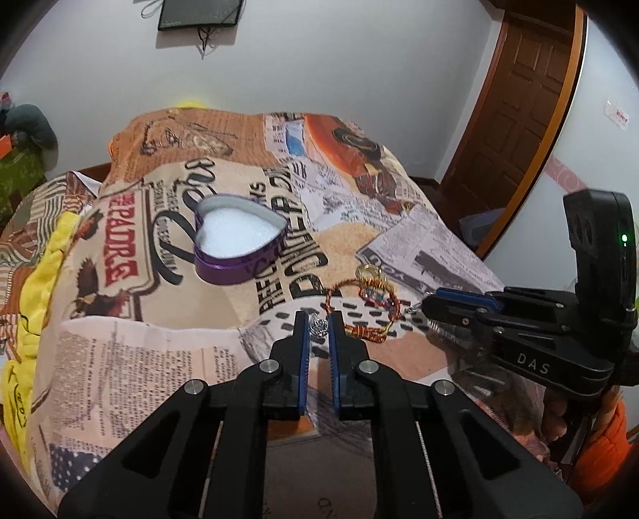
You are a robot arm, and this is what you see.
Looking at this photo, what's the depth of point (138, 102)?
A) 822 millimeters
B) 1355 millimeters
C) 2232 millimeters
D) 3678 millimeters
A
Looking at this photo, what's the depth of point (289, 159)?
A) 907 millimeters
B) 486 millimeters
B
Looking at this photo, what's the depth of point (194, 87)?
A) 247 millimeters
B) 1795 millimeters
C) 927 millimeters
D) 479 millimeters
C
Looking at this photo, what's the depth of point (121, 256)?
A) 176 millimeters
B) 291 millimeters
A
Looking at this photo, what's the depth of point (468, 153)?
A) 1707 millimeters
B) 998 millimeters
A
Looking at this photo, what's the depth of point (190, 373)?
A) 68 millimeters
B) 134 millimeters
B
